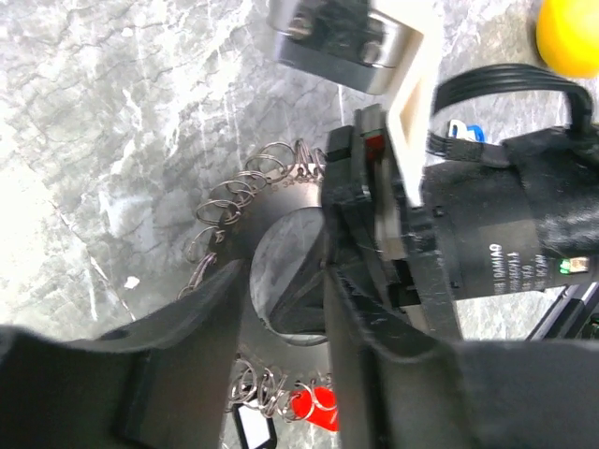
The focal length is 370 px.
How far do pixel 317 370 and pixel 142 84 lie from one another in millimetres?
194

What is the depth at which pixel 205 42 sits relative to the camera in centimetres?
19.4

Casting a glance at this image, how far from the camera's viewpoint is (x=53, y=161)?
162mm

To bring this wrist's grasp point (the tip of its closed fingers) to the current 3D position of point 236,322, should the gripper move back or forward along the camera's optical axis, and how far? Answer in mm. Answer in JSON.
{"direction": "back", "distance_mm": 18}

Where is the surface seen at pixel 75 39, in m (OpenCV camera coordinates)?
(-0.101, -0.085, 0.165)

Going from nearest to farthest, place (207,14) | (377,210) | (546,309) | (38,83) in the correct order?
(377,210) → (38,83) → (207,14) → (546,309)

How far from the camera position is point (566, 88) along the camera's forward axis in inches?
4.49

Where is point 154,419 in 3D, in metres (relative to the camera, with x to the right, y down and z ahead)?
(-0.025, 0.034, 0.064)

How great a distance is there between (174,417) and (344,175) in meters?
0.086

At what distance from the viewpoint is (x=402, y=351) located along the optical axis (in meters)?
0.065

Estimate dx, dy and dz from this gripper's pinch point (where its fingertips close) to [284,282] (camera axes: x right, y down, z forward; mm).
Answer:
(-2, 16, 72)

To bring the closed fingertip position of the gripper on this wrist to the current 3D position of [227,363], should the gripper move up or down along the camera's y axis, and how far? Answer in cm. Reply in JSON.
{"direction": "down", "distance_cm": 2.7}

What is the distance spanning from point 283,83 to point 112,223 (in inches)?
4.86

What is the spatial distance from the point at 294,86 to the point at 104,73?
4.07 inches

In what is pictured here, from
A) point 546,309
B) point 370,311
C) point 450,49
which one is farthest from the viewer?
point 546,309

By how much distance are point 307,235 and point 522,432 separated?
201 millimetres

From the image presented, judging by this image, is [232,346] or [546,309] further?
[546,309]

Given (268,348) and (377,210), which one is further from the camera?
(268,348)

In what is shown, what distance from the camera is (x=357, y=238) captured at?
0.128 metres

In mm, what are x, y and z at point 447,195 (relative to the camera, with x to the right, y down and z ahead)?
(53, -11, 130)

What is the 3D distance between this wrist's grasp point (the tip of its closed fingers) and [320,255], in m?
0.025

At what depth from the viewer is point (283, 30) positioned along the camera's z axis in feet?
0.316

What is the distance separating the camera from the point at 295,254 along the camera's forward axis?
22.5 cm

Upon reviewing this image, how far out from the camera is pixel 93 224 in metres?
0.170

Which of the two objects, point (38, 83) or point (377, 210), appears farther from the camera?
point (38, 83)

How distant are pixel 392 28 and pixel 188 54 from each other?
133 mm

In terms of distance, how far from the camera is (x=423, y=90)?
0.101m
